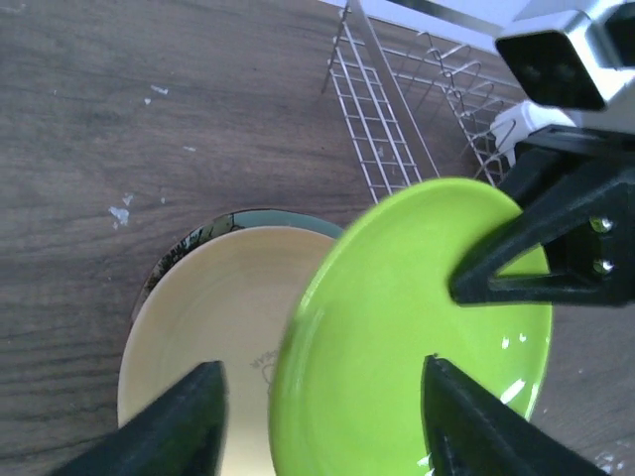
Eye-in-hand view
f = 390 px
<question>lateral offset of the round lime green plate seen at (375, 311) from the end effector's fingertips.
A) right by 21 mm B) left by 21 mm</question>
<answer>A</answer>
